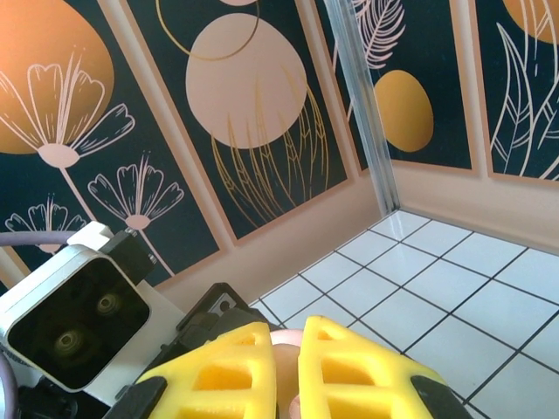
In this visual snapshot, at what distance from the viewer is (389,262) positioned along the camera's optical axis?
680 millimetres

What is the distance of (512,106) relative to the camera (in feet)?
1.75

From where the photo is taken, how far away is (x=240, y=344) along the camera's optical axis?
0.255 ft

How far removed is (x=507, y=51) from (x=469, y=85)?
0.08 metres

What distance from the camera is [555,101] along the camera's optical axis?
1.573 ft

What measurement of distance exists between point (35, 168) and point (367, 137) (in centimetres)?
67.5

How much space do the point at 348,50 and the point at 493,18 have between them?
30.6 cm

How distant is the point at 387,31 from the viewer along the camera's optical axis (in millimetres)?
666

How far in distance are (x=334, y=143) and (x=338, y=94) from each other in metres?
0.11

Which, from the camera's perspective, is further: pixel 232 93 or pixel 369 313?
pixel 232 93

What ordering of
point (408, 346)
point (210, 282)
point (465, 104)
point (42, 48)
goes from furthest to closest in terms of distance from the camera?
point (210, 282)
point (465, 104)
point (42, 48)
point (408, 346)

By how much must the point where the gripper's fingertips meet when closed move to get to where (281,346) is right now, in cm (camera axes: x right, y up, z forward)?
(-0.1, -0.3, 0.4)

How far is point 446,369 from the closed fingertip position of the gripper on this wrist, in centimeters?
44.8

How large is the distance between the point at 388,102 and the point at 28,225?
737mm

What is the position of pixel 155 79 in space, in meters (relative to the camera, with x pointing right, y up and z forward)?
(-0.221, 0.237, 0.610)

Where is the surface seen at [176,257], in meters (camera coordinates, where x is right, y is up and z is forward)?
(-0.208, -0.089, 0.700)

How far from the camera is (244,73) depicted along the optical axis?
2.229 feet

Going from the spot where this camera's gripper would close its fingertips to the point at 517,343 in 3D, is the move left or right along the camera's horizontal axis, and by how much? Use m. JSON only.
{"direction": "right", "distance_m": 0.307}

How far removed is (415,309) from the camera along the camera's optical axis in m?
0.55

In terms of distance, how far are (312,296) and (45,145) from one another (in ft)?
1.76

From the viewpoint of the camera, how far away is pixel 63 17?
53.2 centimetres

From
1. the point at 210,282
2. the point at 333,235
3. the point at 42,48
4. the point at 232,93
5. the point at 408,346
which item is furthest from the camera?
the point at 333,235

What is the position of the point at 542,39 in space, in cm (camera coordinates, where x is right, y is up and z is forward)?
(35.3, 23.2, 45.9)

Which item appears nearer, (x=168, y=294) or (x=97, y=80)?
(x=97, y=80)

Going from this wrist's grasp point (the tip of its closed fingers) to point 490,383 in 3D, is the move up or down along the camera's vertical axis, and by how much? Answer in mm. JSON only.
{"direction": "down", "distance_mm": 171}

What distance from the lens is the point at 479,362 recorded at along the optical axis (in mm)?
439

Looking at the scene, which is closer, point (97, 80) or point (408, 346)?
point (408, 346)
